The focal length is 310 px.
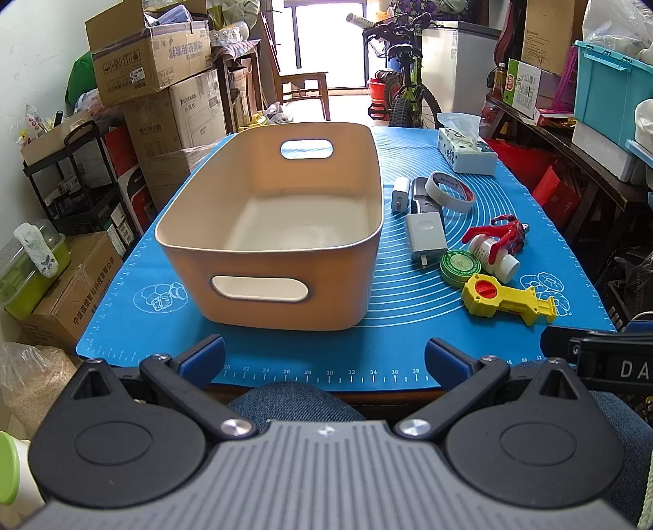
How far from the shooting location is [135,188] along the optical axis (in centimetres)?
108.1

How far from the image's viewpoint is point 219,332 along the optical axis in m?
0.31

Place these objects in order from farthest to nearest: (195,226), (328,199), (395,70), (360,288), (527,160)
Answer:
(395,70) → (527,160) → (328,199) → (195,226) → (360,288)

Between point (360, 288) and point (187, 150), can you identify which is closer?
point (360, 288)

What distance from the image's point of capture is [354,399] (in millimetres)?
258

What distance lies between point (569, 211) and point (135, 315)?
3.930ft

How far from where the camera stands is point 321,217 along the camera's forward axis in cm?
44.7

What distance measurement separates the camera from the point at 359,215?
0.44 metres

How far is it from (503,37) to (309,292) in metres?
1.56

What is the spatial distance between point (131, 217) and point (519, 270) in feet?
4.41

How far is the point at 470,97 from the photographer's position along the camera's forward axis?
133.0 cm

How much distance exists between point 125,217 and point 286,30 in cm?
266.1

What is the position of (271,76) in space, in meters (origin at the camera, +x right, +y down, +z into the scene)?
(-0.405, -1.373, 1.853)

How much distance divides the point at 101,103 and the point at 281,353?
1.26 m

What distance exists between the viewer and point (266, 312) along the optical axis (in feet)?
0.91

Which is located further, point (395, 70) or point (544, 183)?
point (395, 70)

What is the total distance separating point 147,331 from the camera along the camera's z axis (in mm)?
312

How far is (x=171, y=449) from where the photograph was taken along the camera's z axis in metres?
0.05

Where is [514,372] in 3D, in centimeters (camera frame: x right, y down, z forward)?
(6.0, 3.4, 8.2)

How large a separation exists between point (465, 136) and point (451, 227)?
25.7 centimetres

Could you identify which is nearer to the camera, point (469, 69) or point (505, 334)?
point (505, 334)

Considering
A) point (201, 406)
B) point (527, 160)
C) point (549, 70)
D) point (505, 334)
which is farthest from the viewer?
point (527, 160)

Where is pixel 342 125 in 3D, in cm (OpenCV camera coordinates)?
(2.2, -21.6, 42.7)
